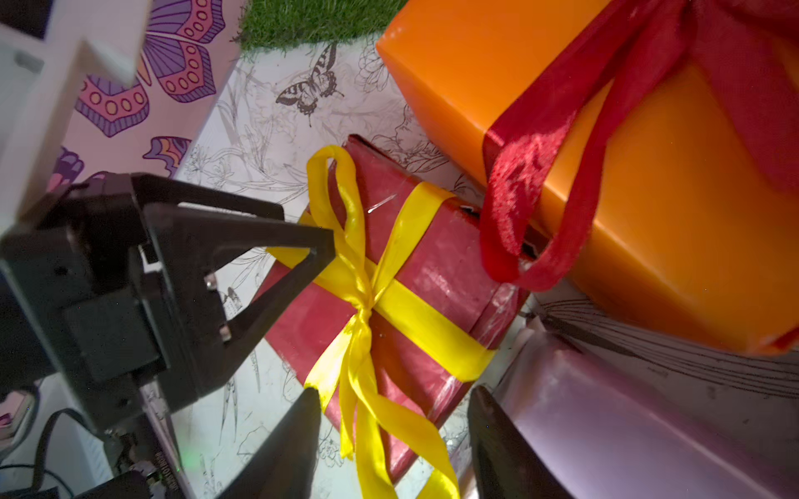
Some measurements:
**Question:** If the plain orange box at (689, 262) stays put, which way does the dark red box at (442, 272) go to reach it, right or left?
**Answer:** right

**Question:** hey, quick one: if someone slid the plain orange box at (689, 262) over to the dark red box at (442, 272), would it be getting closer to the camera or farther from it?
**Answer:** farther

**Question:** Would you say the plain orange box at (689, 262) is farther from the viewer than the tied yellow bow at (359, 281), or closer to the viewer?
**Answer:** closer

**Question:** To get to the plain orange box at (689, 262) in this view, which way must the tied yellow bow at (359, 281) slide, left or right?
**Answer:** right

